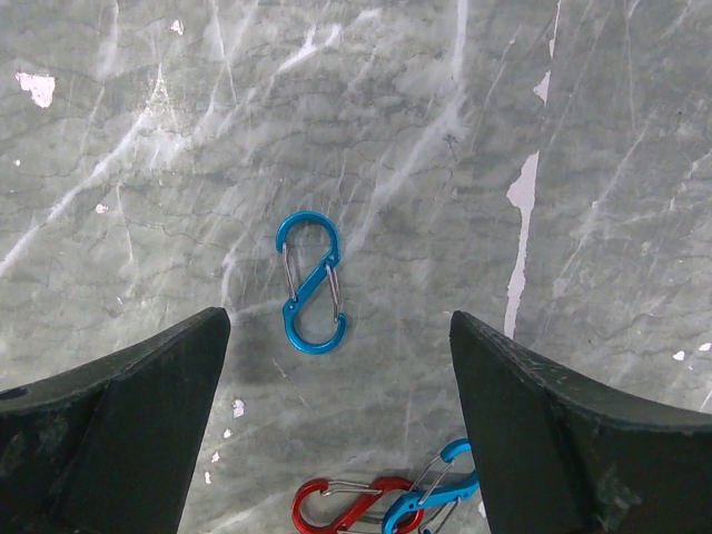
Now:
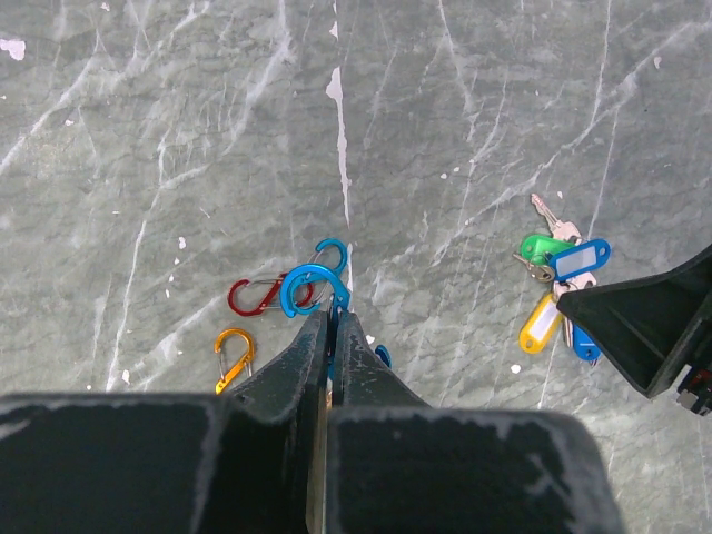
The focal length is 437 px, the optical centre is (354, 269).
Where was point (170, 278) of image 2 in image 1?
[214, 457]
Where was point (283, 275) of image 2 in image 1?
[381, 483]
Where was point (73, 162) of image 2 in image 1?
[101, 270]
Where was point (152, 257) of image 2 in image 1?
hidden
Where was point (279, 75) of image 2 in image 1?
[435, 159]
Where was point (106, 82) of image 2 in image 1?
[162, 151]
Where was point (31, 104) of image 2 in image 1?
[53, 175]
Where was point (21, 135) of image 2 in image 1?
[34, 221]
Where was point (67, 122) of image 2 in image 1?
[98, 208]
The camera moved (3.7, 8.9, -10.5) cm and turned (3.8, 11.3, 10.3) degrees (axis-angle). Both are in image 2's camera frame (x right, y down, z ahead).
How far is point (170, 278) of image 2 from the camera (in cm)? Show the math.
Same point in image 1: (214, 457)
Lens distortion: small
With the camera's turn undone = (214, 457) rotated by (-3.8, -11.3, -10.3) degrees = (149, 543)
Parallax in y = 543 - 278 = 265 px
Pixels from centre = 543 - 269 = 274 px
Depth = (focal length · move down - pixels from centre · move ahead) / parallax = (437 · 8.9 - 274 · (-10.5)) / 265 = (3889.3 - (-2877)) / 265 = 6766.3 / 265 = 25.5 cm
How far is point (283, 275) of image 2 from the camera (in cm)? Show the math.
Same point in image 1: (381, 483)
Lens distortion: small
With the camera's turn undone = (381, 483) rotated by (-3.8, -11.3, -10.3) degrees = (336, 519)
Parallax in y = 519 - 275 = 244 px
Pixels from centre = 519 - 269 = 250 px
Depth = (focal length · move down - pixels from centre · move ahead) / parallax = (437 · 8.9 - 250 · (-10.5)) / 244 = (3889.3 - (-2625)) / 244 = 6514.3 / 244 = 26.7 cm
